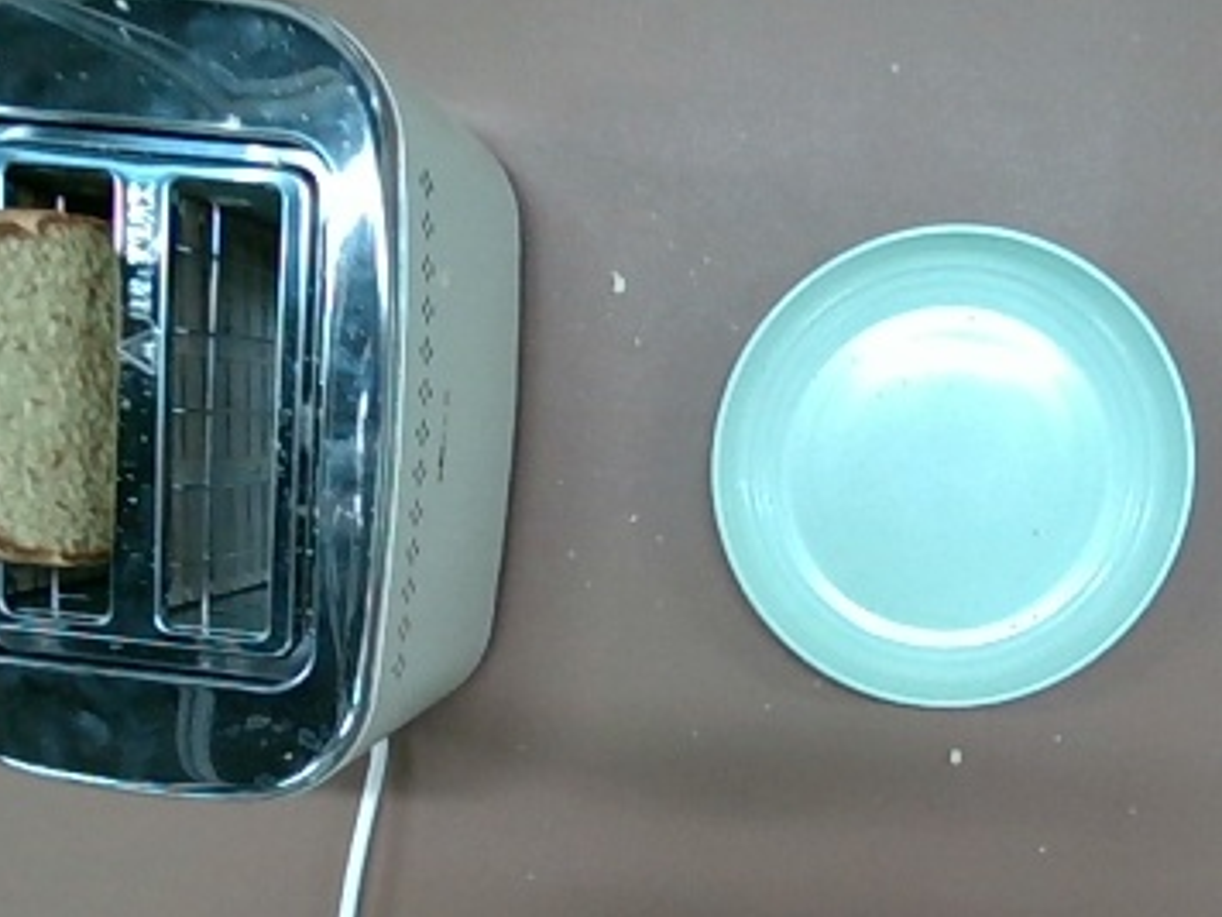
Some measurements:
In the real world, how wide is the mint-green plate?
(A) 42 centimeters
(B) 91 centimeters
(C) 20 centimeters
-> C
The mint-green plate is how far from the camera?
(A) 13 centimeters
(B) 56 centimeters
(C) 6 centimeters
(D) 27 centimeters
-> B
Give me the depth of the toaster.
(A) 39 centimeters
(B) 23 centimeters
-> A
